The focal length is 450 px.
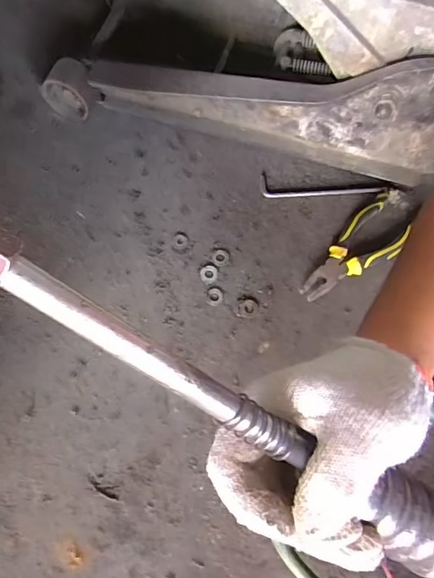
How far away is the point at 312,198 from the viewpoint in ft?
2.185

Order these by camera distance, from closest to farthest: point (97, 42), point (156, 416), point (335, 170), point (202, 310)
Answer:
1. point (156, 416)
2. point (202, 310)
3. point (335, 170)
4. point (97, 42)

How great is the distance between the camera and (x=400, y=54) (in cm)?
54.1

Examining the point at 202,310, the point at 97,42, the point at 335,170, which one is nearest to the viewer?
the point at 202,310

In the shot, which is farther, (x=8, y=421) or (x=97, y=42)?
(x=97, y=42)

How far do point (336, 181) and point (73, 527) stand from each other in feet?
1.875

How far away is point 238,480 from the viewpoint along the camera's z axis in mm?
226

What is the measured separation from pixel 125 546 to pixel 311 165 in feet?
1.822

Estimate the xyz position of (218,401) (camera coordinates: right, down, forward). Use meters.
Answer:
(0.000, 0.053, 0.213)

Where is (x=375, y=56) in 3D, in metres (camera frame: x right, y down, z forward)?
(0.177, -0.265, 0.541)

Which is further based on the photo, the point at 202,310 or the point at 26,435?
the point at 202,310

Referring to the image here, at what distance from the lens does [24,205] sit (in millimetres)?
648

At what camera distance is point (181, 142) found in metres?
0.694

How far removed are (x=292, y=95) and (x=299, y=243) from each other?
19.0cm

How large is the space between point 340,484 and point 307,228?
0.484 metres

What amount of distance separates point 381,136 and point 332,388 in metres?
0.496

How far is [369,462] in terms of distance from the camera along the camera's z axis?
0.682 ft

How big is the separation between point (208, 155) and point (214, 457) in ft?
1.770

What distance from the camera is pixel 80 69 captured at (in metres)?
0.657

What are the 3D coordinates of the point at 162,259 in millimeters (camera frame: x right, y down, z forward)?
(-77, -41, 620)

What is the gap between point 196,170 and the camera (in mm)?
683

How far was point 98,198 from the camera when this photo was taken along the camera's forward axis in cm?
65.1

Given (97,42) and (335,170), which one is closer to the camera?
(335,170)
